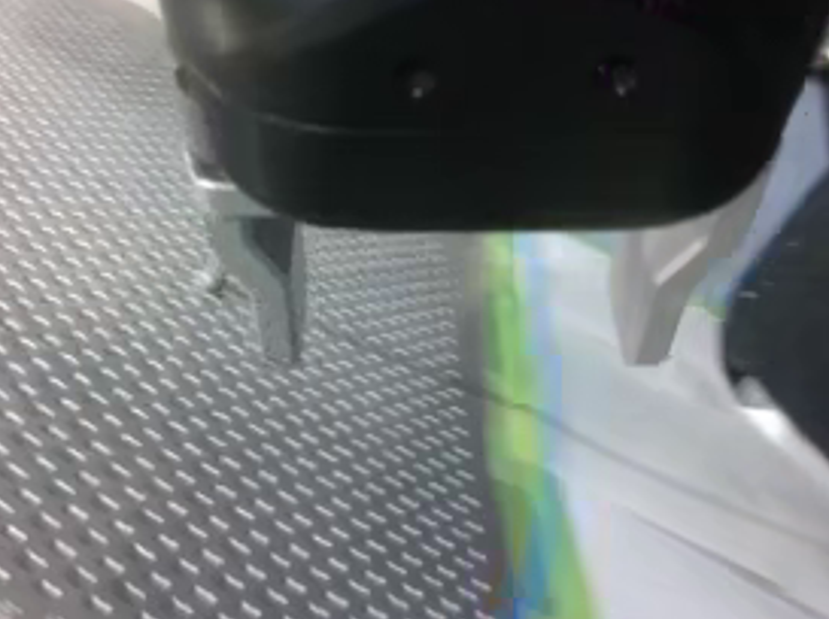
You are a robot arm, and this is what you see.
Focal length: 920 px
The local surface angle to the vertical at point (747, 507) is 90°.
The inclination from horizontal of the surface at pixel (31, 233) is 1°.
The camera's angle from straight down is 63°.
